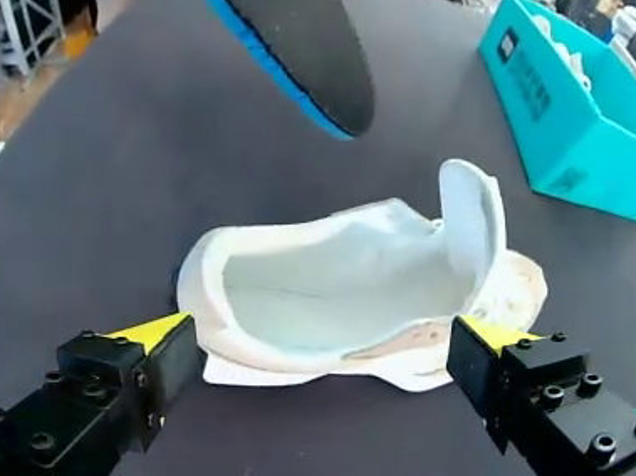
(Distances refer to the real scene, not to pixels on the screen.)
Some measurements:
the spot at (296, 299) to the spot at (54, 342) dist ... 20.0 cm
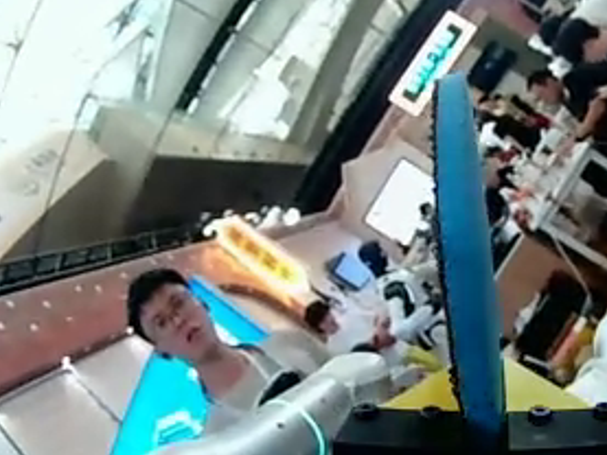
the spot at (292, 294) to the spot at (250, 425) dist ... 472.2 cm
